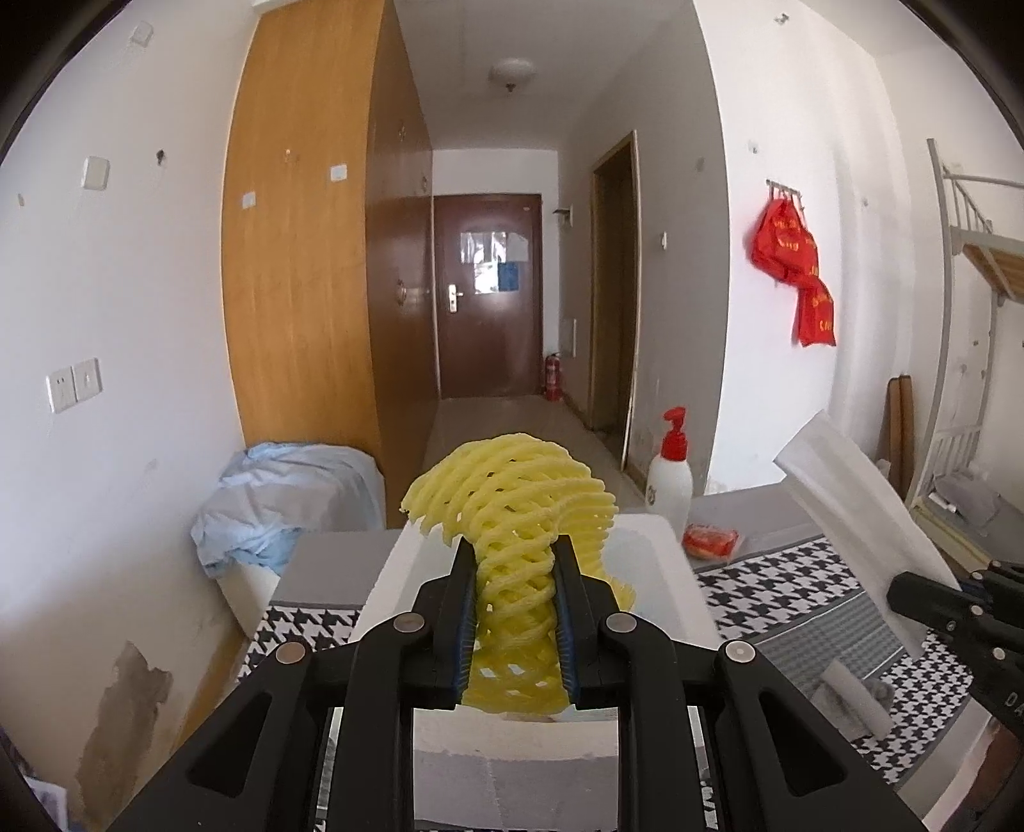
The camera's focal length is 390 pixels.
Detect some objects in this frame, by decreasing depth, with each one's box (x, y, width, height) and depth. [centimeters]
- red fire extinguisher: [545, 354, 17, 48], 372.7 cm
- brown door: [435, 195, 108, 203], 337.4 cm
- brown door: [589, 139, 50, 322], 257.5 cm
- red bag: [797, 278, 39, 69], 116.2 cm
- wooden wardrobe: [222, 0, 215, 526], 107.9 cm
- light blue cloth: [191, 443, 194, 134], 104.8 cm
- red bag: [751, 198, 67, 90], 102.2 cm
- red plastic packet: [683, 525, 57, 36], 43.9 cm
- white pump bottle: [646, 407, 47, 134], 37.0 cm
- white plastic basin: [352, 515, 369, 317], 11.5 cm

